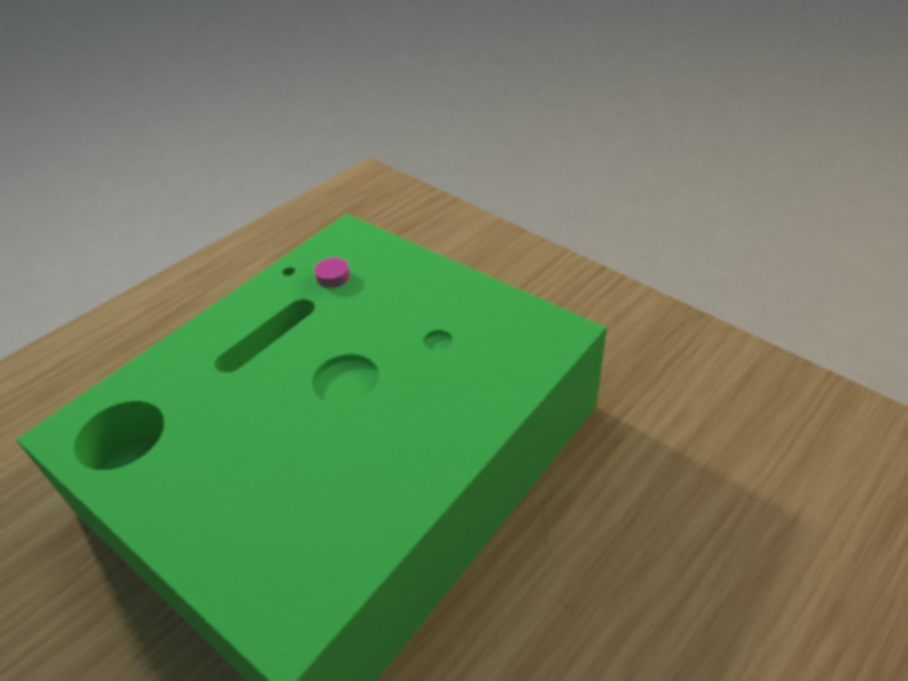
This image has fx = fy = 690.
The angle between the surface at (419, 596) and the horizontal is 90 deg.
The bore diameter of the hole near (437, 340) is 15mm.
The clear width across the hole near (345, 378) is 33mm.
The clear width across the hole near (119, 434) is 40mm.
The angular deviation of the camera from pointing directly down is 46 deg.
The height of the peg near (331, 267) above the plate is 7mm.
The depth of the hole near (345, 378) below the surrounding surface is 5mm.
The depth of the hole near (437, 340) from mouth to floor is 3mm.
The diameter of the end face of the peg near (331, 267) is 19mm.
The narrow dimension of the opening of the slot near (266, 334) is 16mm.
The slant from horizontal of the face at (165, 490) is 0 deg.
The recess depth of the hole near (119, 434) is 28mm.
